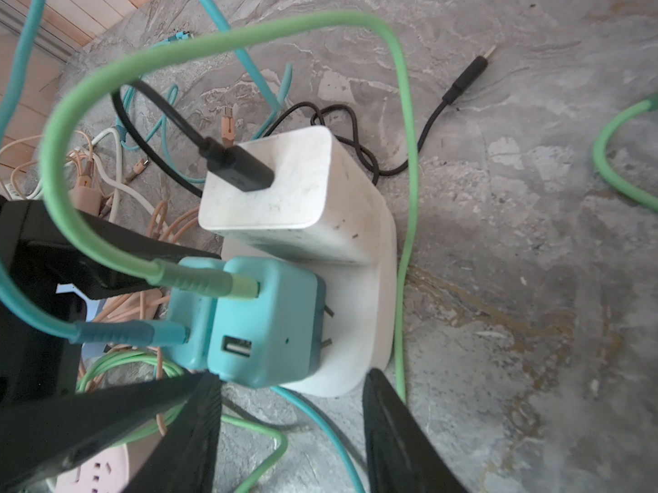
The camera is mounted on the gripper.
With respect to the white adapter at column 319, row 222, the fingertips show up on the left side of the frame.
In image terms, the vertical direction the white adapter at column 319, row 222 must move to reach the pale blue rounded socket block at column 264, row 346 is down.
